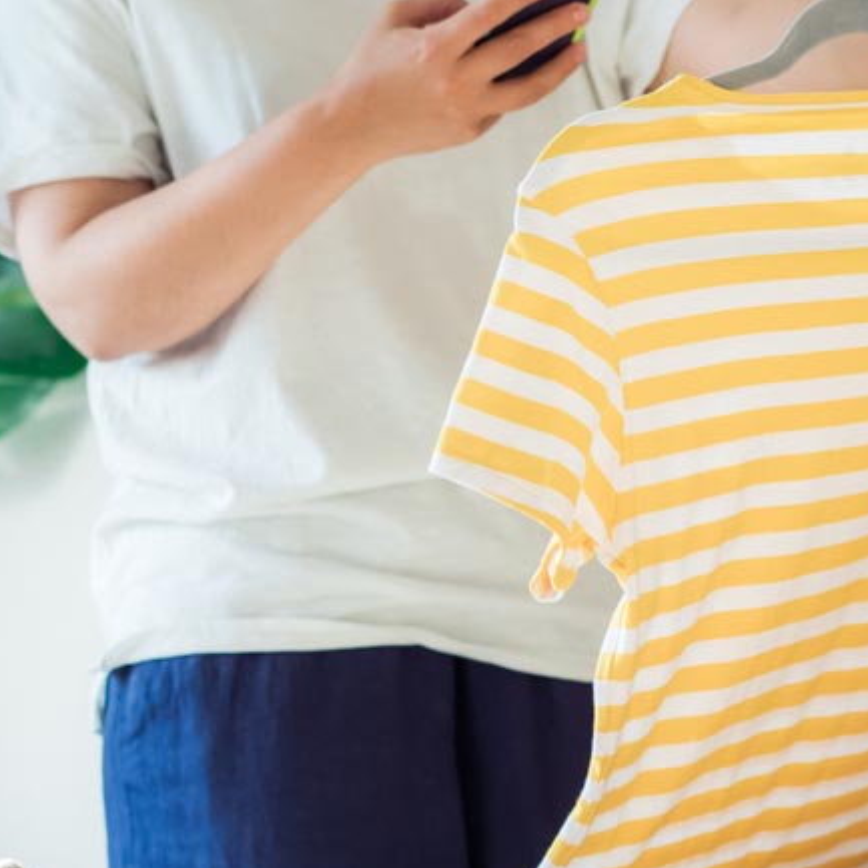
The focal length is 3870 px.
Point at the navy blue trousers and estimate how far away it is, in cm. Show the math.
Position in the image: (327, 802)
Endpoints: (107, 838), (590, 758)
Size in pixels = sqrt((590 - 107)^2 + (838 - 758)^2) = 490 px
True size: about 37.4 cm
Distance = focal length * true size / size in pixels = 3870 * 37.4 / 490 = 295.4 cm
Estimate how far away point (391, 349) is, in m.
3.01
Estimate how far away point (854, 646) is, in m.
2.73
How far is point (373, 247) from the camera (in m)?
3.03
